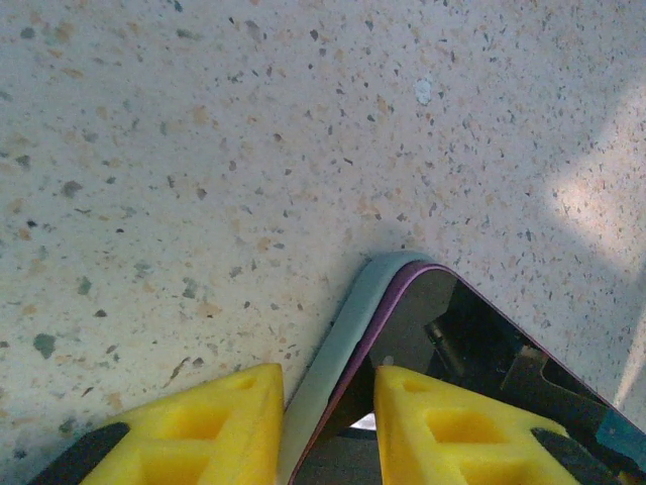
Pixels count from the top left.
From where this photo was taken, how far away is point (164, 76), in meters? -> 0.081
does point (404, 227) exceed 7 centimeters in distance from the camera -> Yes.
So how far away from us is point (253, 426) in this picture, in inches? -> 2.5
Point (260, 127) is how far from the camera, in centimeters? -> 9.3
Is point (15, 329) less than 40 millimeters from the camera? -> No.
